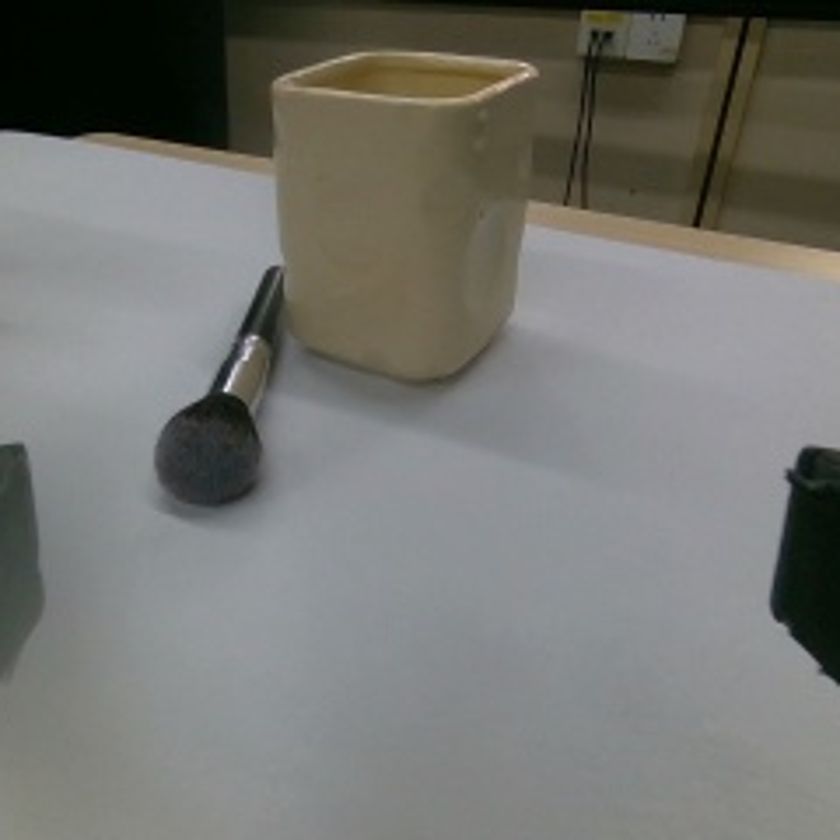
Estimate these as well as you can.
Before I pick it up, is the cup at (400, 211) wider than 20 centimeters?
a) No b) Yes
a
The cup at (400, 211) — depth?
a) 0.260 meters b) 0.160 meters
a
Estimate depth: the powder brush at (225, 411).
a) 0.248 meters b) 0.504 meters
a
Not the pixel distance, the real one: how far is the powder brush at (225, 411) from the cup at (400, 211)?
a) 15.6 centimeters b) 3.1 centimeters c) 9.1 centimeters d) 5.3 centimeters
c
